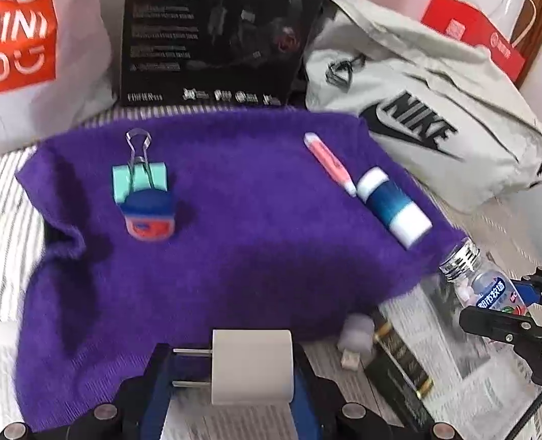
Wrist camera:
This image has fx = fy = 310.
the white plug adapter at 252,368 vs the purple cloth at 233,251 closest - the white plug adapter
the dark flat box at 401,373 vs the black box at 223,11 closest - the dark flat box
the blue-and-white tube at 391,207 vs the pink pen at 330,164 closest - the blue-and-white tube
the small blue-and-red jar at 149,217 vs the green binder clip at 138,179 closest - the small blue-and-red jar
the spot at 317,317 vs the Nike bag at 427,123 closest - the spot at 317,317
